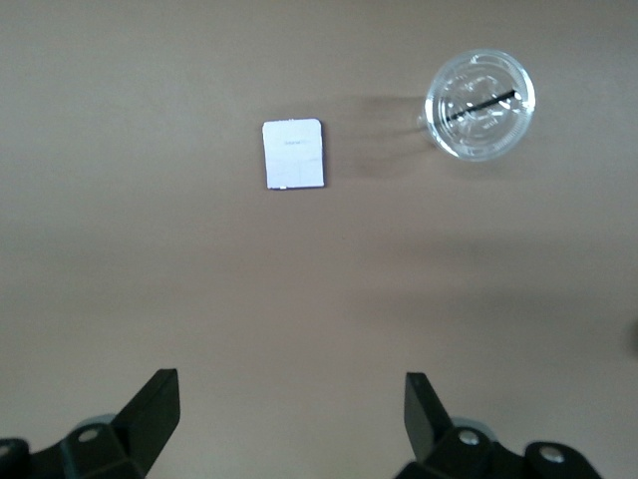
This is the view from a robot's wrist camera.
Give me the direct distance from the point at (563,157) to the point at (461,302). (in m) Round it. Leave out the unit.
0.23
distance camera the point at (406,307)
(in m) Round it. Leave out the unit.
0.54
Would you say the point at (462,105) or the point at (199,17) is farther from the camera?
point at (199,17)
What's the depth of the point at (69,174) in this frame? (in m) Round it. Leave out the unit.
0.52
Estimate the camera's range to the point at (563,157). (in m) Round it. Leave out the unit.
0.49
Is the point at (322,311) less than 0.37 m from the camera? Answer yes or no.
no
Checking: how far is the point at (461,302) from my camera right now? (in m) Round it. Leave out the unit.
0.54
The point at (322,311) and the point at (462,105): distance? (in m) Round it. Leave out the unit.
0.32
